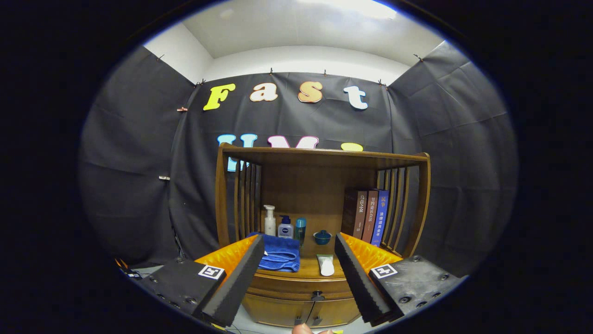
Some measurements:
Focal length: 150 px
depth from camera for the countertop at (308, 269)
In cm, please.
36.0 centimeters
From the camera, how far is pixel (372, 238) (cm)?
46.7 centimeters
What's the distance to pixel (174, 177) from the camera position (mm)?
905 millimeters
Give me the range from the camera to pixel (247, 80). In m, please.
1.090 meters
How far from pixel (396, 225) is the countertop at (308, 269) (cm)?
34.8 centimeters
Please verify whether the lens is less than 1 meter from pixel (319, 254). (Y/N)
Y
